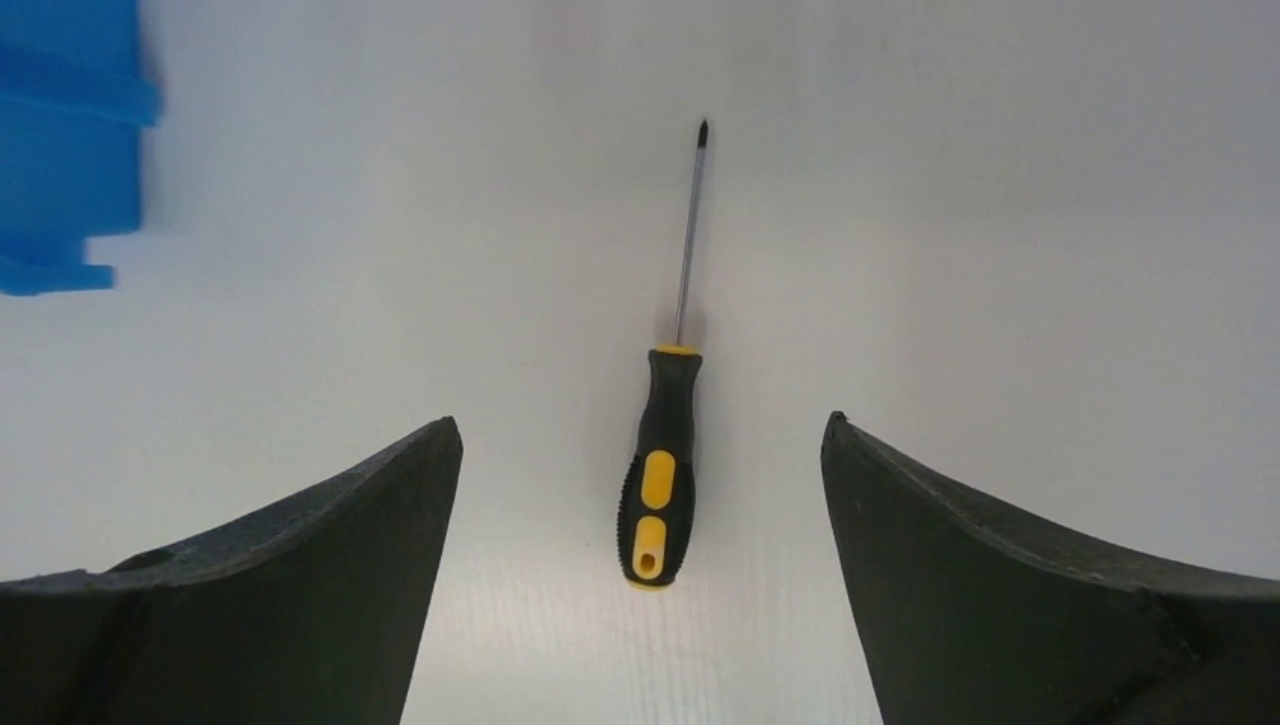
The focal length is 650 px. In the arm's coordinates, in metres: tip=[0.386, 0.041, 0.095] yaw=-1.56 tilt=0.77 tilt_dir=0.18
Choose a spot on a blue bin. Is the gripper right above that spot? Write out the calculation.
Blue bin: pixel (77, 101)
Where the gripper would land: (671, 386)
Offset right in the image ≈ -0.193 m
Offset up in the image ≈ 0.092 m
Image right, in the arm's axes = (cos(yaw), sin(yaw)) = (cos(-1.56), sin(-1.56)) = (0.011, -1.000)
Image up, in the arm's axes = (-sin(yaw), cos(yaw)) = (1.000, 0.011)
Move = offset right · image right + offset up · image up = -0.193 · (0.011, -1.000) + 0.092 · (1.000, 0.011) = (0.090, 0.194) m
New position = tip + move = (0.386, 0.041) + (0.090, 0.194) = (0.476, 0.235) m
Distance to move = √(0.090² + 0.194²) = 0.214 m
Lined up (within 0.02 m)? 0.214 ≥ 0.02, so no
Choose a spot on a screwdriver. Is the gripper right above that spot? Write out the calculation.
Screwdriver: pixel (655, 509)
Where the gripper would land: (671, 386)
Offset right in the image ≈ -0.004 m
Offset up in the image ≈ -0.039 m
Image right, in the arm's axes = (cos(yaw), sin(yaw)) = (cos(-1.56), sin(-1.56)) = (0.011, -1.000)
Image up, in the arm's axes = (-sin(yaw), cos(yaw)) = (1.000, 0.011)
Move = offset right · image right + offset up · image up = -0.004 · (0.011, -1.000) + (-0.039) · (1.000, 0.011) = (-0.039, 0.004) m
New position = tip + move = (0.386, 0.041) + (-0.039, 0.004) = (0.347, 0.045) m
Distance to move = √((-0.039)² + 0.004²) = 0.039 m
Lined up (within 0.02 m)? 0.039 ≥ 0.02, so no
